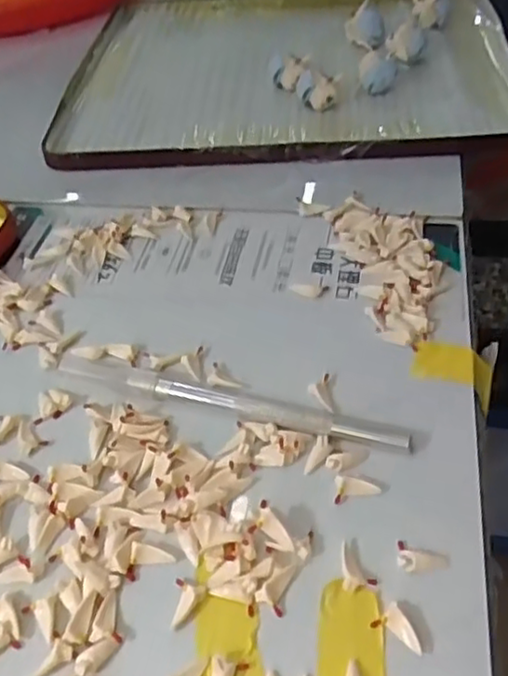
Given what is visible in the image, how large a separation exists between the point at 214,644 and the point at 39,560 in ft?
0.225

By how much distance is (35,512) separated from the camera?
0.244 metres

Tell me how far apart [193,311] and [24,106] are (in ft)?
0.810

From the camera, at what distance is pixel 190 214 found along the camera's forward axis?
0.361m

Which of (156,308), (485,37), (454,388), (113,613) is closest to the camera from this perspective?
(113,613)

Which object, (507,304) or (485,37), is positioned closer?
(485,37)

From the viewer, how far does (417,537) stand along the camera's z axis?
227 mm

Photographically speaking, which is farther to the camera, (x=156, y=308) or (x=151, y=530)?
(x=156, y=308)

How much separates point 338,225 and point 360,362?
90mm

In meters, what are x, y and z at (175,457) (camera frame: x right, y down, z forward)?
(-0.029, 0.045, 0.253)

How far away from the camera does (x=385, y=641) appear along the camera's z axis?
205 mm

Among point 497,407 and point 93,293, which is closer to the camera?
point 93,293

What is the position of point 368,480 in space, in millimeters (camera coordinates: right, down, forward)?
(42, 52, 242)

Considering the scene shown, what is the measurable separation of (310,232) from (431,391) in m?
0.116

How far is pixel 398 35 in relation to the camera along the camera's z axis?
1.399 feet

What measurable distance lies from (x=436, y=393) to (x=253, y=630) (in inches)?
4.48

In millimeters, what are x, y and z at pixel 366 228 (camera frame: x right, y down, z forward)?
(57, -56, 331)

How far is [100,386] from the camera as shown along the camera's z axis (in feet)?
0.920

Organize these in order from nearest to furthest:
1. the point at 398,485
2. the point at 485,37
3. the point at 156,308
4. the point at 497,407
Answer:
the point at 398,485 → the point at 156,308 → the point at 485,37 → the point at 497,407

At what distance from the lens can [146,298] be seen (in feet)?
1.066

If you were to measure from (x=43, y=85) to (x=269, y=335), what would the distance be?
0.979ft

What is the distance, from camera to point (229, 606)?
0.710 feet

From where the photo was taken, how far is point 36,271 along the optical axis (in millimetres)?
340
